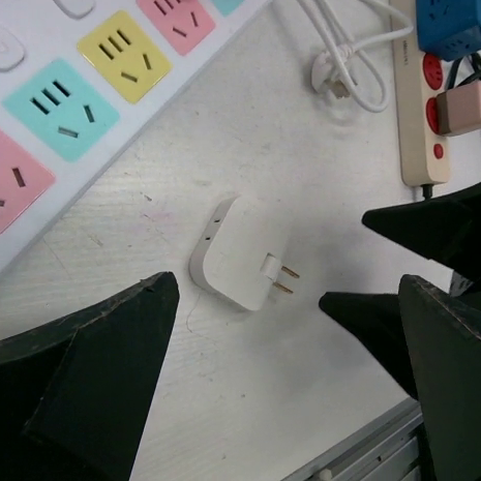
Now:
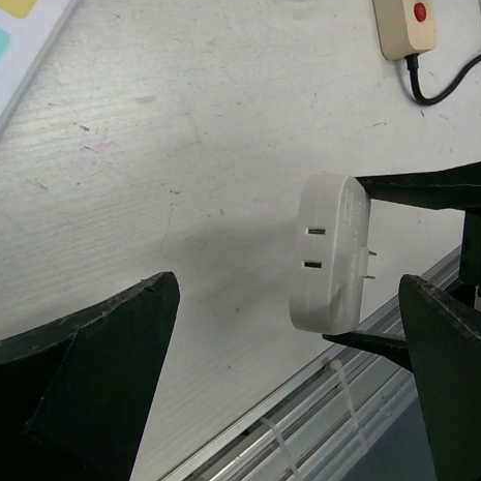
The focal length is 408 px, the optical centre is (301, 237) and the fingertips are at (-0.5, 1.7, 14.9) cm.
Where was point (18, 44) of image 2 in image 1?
[123, 122]
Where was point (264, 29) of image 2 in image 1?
[309, 143]
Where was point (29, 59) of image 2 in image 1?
[128, 135]
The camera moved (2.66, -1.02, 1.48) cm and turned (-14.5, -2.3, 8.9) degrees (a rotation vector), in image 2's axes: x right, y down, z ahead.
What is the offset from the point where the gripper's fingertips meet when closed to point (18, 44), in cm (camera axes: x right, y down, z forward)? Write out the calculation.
In image 1: (123, 122)
Lens distortion: small
Corrected for the turn = (123, 122) rotated by (14.5, 2.3, -8.9) degrees = (100, 35)
Shift in x = 100 - 18 = 82 px
Pixels from centre = 100 - 301 = -201 px
Depth = (focal length * move right - pixels from centre * move ahead) / shift = (408 * 2.66 - (-201) * 1.48) / 82 = (1085.28 - (-297.48)) / 82 = 1382.76 / 82 = 16.9 cm
Right of the camera ~ -11.9 cm
Down from the camera ~ -8.2 cm
From the fingertips = (right, down, depth) - fingertips = (-11.9, -8.2, 16.9) - (-0.5, 1.7, 14.9) = (-11.4, -9.9, 2.0) cm
Between the fingers? no
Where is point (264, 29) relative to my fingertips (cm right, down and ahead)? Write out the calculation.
In image 1: (309, 143)
Lens distortion: small
Corrected for the turn = (309, 143) rotated by (14.5, 2.3, -8.9) degrees = (302, 24)
Shift in x = 302 - 264 = 38 px
Pixels from centre = 302 - 301 = 1 px
Depth = (focal length * move right - pixels from centre * move ahead) / shift = (408 * 2.66 - 1 * 1.48) / 38 = (1085.28 - 1.48) / 38 = 1083.8 / 38 = 28.5 cm
Right of the camera ~ -2.6 cm
Down from the camera ~ -14.7 cm
From the fingertips = (right, down, depth) - fingertips = (-2.6, -14.7, 28.5) - (-0.5, 1.7, 14.9) = (-2.1, -16.4, 13.6) cm
Between the fingers? no
